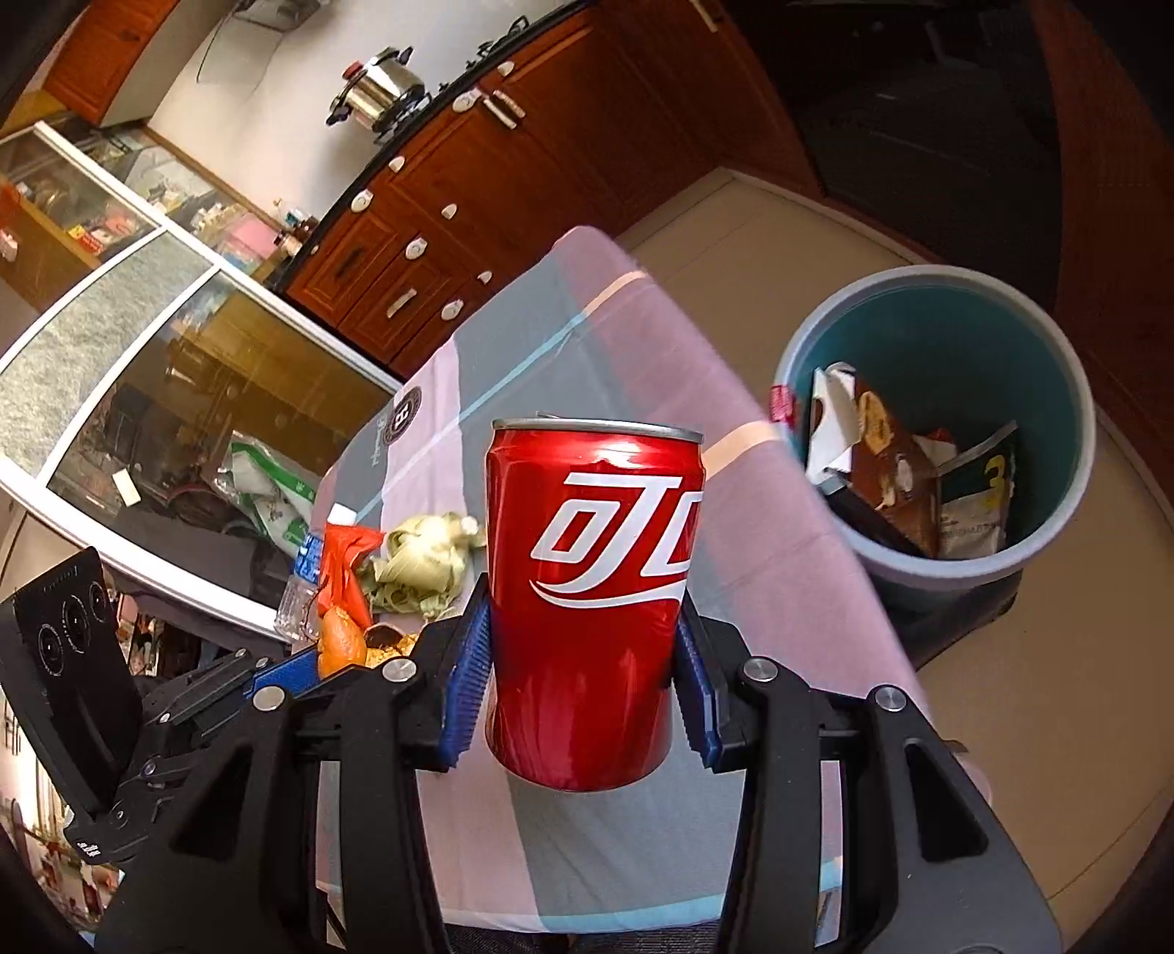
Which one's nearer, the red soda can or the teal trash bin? the red soda can
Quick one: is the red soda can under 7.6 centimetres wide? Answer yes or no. yes
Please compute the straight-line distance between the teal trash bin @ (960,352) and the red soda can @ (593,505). 37.5 centimetres
